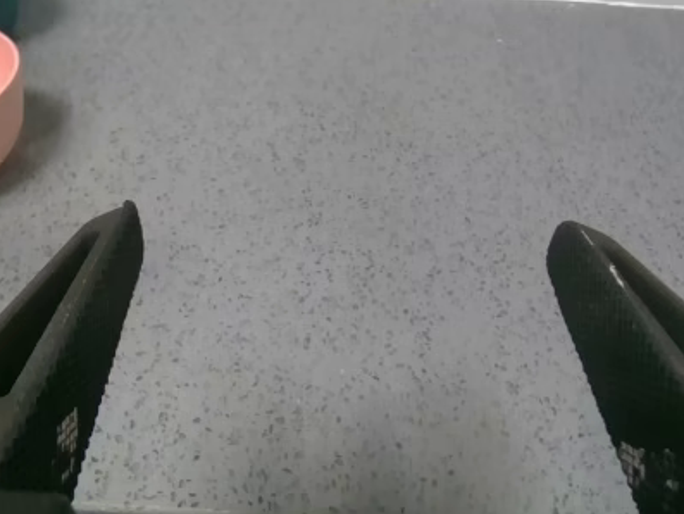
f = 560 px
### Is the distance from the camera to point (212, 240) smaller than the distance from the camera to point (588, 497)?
no

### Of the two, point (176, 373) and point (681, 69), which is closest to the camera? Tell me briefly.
Point (176, 373) is closer.

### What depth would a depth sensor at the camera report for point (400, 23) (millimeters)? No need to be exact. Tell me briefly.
Maybe 570 millimetres.

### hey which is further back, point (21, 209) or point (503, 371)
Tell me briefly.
Point (21, 209).

